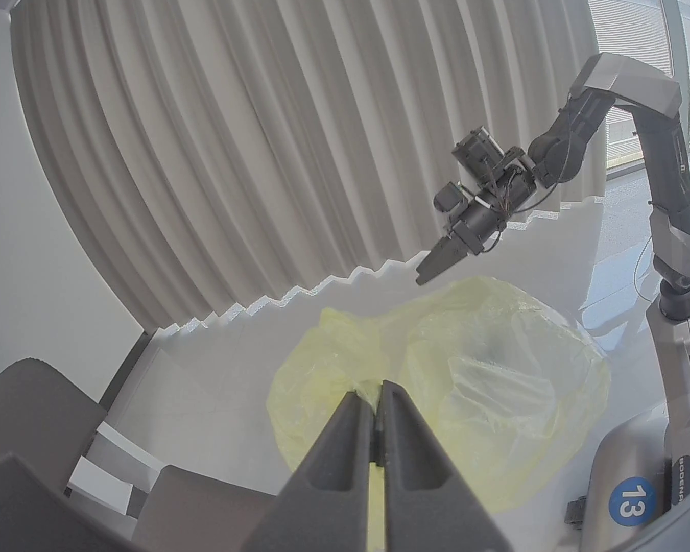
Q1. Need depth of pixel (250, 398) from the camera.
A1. 113.1 centimetres.

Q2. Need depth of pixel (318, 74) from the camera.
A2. 98.8 centimetres.

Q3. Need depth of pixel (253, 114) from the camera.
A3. 113.2 centimetres.

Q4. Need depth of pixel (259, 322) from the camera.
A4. 159.2 centimetres.

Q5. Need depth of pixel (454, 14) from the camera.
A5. 76.3 centimetres.

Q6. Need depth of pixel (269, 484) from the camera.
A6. 77.7 centimetres.

